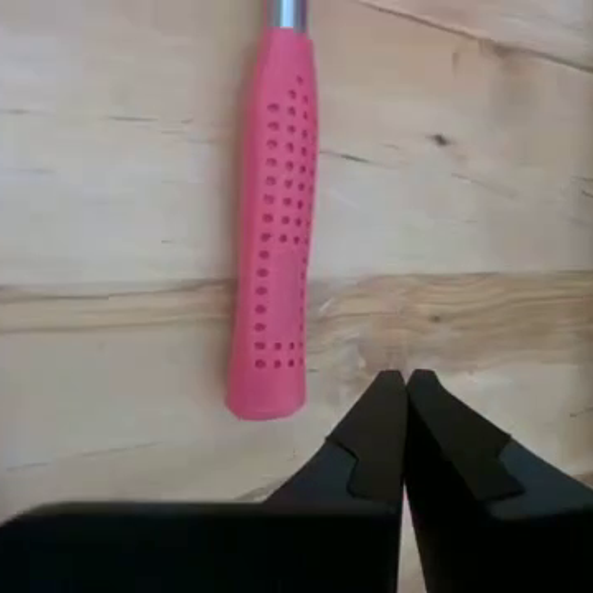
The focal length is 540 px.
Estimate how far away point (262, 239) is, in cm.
14.9
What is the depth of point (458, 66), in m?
0.197
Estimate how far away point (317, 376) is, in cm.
17.2
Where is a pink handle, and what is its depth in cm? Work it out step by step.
Pixel: (272, 216)
Edges: (237, 208), (311, 212)
Apparent size = √((311 − 237)² + (212 − 208)²) = 74 px
Actual size ≈ 2.1 cm
Distance = focal length × actual size / apparent size = 540 × 2.1 / 74 = 15.3 cm
